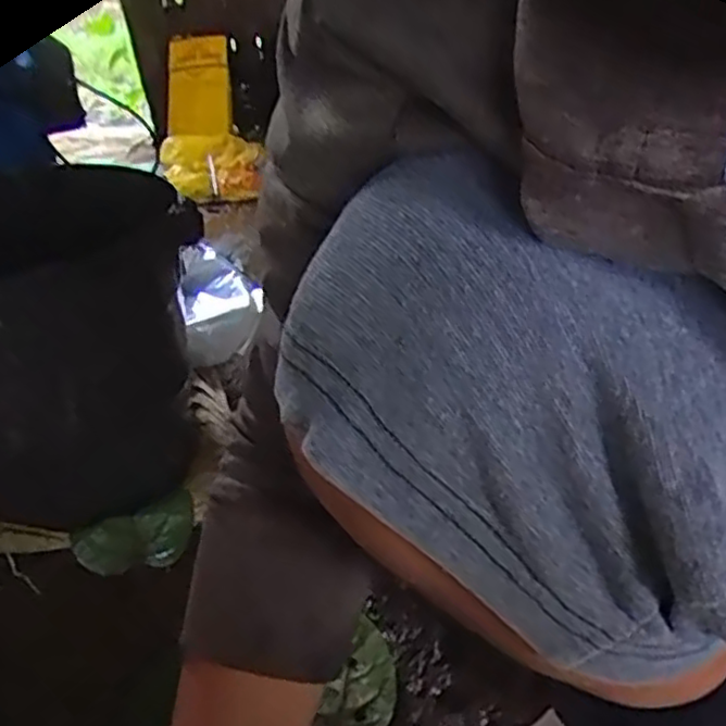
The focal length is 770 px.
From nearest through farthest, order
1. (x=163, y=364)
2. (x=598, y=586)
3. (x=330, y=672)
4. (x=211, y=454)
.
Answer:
(x=598, y=586), (x=330, y=672), (x=211, y=454), (x=163, y=364)

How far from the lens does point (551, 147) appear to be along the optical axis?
15.3 cm

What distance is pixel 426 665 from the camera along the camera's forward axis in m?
0.584

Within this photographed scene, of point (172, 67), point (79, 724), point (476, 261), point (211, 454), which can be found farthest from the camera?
point (172, 67)

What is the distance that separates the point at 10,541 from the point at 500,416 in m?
0.623

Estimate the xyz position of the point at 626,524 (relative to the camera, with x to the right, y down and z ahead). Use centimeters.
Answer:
(6.3, 3.9, 18.4)

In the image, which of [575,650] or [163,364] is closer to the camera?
[575,650]

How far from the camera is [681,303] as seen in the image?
0.189 m

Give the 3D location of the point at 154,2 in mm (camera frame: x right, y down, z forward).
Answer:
(-412, -712, 1518)

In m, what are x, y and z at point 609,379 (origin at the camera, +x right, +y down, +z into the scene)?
(0.056, 0.004, 0.175)

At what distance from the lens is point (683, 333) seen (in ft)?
0.613

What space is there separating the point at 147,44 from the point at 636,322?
162.5 centimetres

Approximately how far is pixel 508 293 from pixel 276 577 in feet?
0.783

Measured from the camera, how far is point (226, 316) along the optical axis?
0.888 metres

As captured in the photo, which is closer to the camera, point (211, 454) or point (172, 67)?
point (211, 454)

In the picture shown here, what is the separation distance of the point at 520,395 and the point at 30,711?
1.694ft

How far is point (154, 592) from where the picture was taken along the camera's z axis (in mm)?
645

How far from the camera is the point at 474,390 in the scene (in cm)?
18.0

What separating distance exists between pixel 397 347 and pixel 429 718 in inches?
17.59

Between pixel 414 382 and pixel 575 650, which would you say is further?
pixel 575 650

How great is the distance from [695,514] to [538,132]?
9.1 cm

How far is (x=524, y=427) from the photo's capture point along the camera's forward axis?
0.181 meters

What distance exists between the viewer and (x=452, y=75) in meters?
0.175
